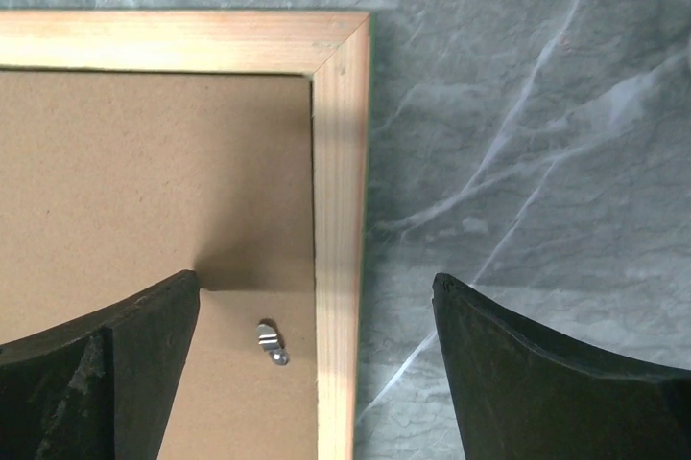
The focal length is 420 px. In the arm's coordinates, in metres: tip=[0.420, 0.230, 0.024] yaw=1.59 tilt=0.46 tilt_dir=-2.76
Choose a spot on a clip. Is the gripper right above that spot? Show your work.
Clip: at (272, 342)
Going straight down, the gripper lands at: (314, 280)
Gap right in the picture ≈ -0.017 m
Gap up in the picture ≈ -0.030 m
Picture right, in the arm's axes = (cos(yaw), sin(yaw)) = (cos(1.59), sin(1.59)) = (-0.019, 1.000)
Picture up, in the arm's axes = (-sin(yaw), cos(yaw)) = (-1.000, -0.019)
Move = gap right × picture right + gap up × picture up = -0.017 × (-0.019, 1.000) + (-0.030) × (-1.000, -0.019) = (0.030, -0.016) m
Target = tip + move = (0.420, 0.230) + (0.030, -0.016) = (0.450, 0.214) m
Length of the move = √(0.030² + (-0.016)²) = 0.034 m
Lined up (within 0.02 m)? 0.034 ≥ 0.02, so no
